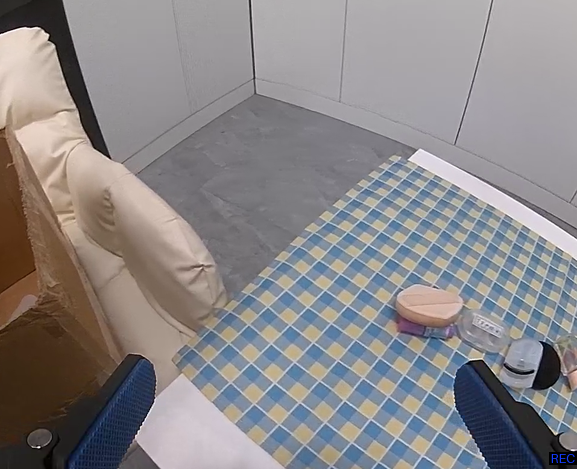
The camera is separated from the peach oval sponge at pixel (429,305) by 331 mm.
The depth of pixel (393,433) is 282 mm.
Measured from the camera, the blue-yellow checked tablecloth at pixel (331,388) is 313 mm away.
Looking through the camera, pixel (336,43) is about 1216 mm away.
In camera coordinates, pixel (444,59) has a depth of 1017 mm.
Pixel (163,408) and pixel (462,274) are 350 mm apart.
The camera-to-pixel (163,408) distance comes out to 302 mm.
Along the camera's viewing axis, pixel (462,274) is 393 mm out.
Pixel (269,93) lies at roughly 1565 mm from the camera.
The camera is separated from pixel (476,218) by 451 mm.
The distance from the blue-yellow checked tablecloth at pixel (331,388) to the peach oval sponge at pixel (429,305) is 121 mm.
